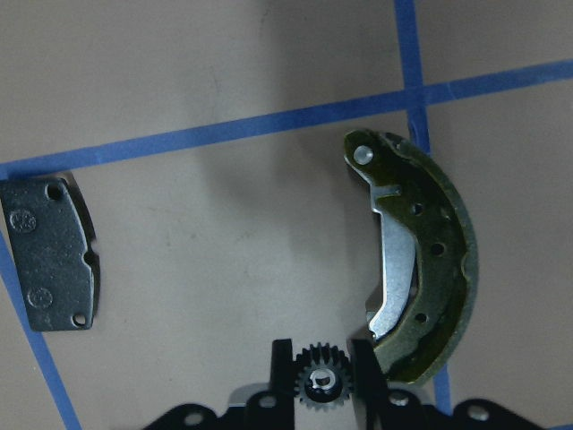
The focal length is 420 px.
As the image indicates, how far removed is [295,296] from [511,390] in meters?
0.16

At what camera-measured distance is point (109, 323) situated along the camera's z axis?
252 millimetres

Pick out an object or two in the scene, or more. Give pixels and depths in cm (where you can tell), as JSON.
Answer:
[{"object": "small black bearing gear", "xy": [322, 382]}, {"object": "olive brake shoe", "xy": [421, 270], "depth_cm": 22.9}]

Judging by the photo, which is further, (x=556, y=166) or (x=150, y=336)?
(x=150, y=336)

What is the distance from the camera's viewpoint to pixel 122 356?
259 mm

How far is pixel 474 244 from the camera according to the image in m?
0.21

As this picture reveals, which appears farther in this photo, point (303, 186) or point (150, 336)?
point (150, 336)

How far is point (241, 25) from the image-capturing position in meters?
0.21

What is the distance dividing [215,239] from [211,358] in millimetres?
80

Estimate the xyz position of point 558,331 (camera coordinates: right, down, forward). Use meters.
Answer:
(0.171, 0.073, 0.263)

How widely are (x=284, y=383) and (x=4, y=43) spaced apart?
0.21m

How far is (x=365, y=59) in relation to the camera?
0.695ft

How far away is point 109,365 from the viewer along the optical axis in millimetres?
261

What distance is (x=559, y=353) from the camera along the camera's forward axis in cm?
26.8

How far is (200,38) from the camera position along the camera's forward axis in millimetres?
207

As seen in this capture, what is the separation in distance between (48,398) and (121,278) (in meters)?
0.10

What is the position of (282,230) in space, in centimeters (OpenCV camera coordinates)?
(-0.4, 0.8, 23.8)

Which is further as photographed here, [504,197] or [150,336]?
[150,336]
